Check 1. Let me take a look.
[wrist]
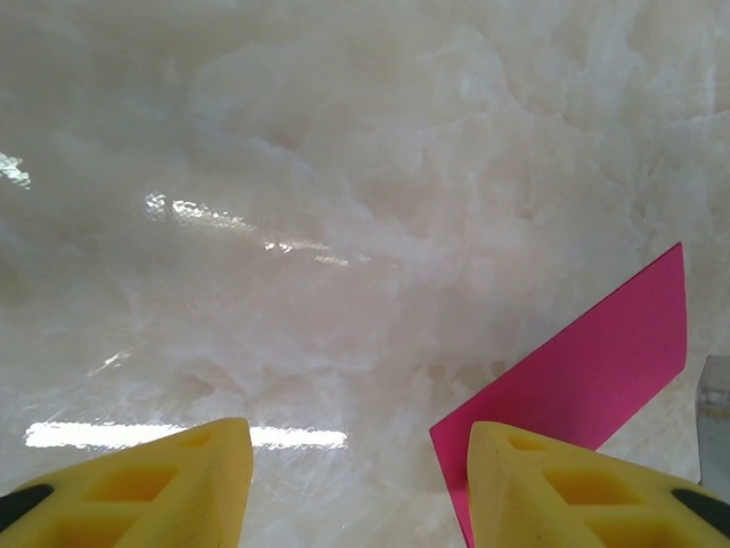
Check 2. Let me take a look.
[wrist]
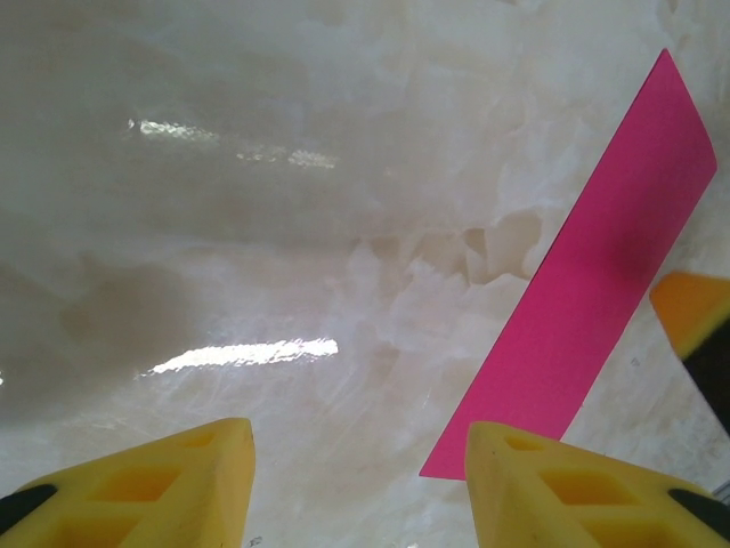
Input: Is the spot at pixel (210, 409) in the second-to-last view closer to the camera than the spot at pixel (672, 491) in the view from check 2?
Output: no
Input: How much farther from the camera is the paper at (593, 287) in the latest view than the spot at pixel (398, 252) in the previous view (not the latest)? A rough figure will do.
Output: 4 centimetres
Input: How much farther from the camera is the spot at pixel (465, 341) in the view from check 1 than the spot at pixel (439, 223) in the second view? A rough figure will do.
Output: 5 centimetres
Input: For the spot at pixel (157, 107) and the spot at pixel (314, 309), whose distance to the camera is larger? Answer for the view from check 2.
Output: the spot at pixel (314, 309)
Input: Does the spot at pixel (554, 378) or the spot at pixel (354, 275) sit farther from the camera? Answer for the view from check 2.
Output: the spot at pixel (554, 378)
